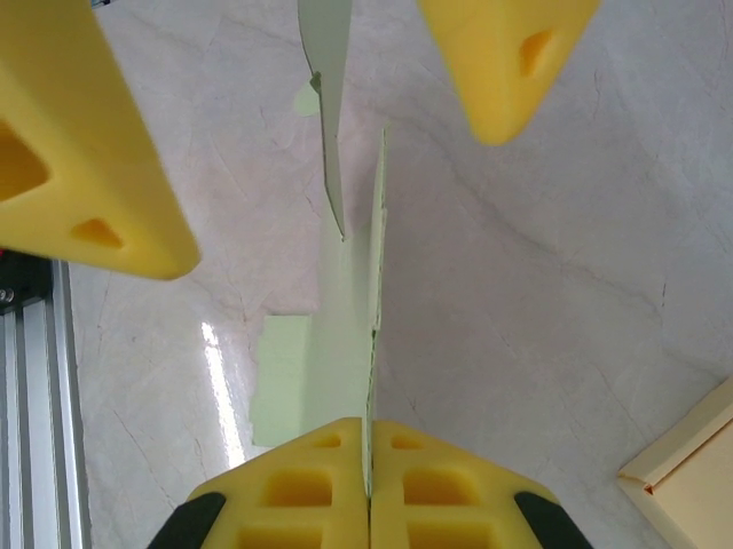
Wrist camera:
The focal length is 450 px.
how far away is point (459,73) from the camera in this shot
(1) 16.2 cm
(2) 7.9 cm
2
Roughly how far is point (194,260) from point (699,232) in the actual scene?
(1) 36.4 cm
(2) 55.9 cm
1
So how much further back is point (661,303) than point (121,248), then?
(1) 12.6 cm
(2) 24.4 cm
2
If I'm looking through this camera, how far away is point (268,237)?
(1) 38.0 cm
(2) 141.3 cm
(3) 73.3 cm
1
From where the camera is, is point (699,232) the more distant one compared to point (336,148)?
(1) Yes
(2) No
2
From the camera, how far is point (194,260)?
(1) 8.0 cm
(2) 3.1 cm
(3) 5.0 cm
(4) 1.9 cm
1
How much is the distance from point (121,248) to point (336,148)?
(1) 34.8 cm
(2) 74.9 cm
1
